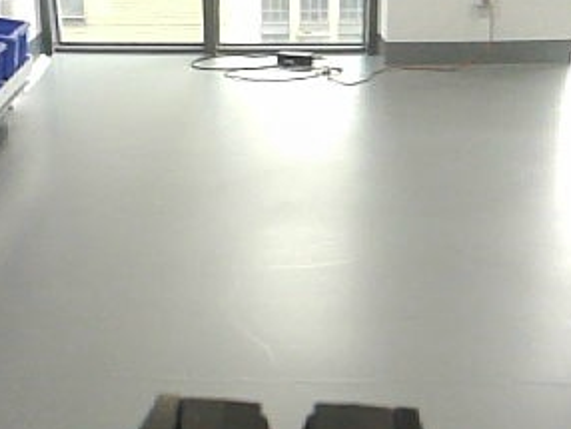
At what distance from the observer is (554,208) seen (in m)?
2.840

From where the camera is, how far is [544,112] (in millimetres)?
3851

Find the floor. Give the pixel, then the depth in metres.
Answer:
(478,278), 2.374 metres

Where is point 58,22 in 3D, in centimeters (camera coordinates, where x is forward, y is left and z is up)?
(491.5, 112.7, 95.8)

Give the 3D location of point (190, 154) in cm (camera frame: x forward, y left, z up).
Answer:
(329.6, 31.5, 20.2)

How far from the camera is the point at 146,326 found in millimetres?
2114

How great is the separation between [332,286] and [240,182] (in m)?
0.794

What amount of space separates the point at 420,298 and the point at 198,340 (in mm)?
540

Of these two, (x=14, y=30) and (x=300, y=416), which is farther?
(x=14, y=30)

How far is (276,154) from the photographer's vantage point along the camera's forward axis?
330.5 centimetres

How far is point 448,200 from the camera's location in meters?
2.889

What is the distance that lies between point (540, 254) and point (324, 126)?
1.303 meters

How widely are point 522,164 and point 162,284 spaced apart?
4.733 ft

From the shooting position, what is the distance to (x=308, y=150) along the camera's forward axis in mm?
3358

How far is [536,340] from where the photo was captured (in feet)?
6.797

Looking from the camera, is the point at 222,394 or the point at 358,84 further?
the point at 358,84

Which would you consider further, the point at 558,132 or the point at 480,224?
the point at 558,132

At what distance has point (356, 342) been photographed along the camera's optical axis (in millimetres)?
2055
